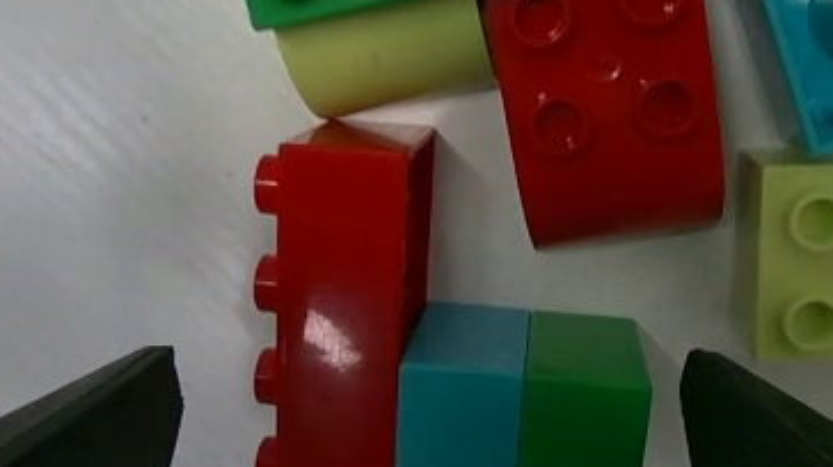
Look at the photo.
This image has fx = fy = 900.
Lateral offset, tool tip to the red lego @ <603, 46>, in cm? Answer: right: 2.6
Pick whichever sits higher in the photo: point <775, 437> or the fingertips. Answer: the fingertips
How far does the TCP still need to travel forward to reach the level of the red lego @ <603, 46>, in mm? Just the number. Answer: 26
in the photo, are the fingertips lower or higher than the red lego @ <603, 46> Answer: lower
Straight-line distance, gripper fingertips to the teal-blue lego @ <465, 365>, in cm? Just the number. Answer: 1.4
